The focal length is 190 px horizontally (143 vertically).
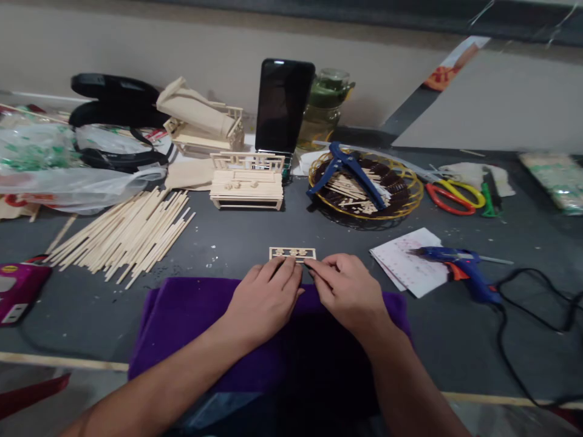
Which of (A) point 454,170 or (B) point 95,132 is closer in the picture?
(B) point 95,132

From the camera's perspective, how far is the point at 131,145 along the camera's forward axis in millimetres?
367

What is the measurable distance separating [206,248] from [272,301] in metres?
0.156

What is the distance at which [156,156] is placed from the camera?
337mm

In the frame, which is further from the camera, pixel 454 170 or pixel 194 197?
pixel 454 170

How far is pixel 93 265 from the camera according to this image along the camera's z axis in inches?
10.20

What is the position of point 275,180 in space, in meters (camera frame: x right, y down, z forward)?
(-0.029, -0.090, 0.340)

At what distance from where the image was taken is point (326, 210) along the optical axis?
384mm

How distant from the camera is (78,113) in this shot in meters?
0.327

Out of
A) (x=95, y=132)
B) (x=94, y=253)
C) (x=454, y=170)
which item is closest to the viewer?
(x=94, y=253)

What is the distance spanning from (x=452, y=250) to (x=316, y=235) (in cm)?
22.5

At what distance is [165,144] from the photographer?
0.408m

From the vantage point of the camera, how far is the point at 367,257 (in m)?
0.350

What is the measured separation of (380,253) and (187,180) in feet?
1.308

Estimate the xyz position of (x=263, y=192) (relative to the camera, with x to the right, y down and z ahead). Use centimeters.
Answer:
(-5.0, -6.0, 32.7)

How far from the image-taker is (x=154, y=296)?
24.4 centimetres

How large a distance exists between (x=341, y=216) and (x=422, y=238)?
15.4 centimetres

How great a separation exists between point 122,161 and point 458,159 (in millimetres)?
776

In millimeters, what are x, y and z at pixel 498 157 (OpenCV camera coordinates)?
(532, -212, 576)

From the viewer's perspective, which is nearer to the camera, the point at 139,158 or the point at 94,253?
the point at 94,253

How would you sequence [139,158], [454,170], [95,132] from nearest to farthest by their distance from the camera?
[139,158]
[95,132]
[454,170]

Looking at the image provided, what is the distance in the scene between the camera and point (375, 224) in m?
0.389

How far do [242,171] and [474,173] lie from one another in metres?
0.504
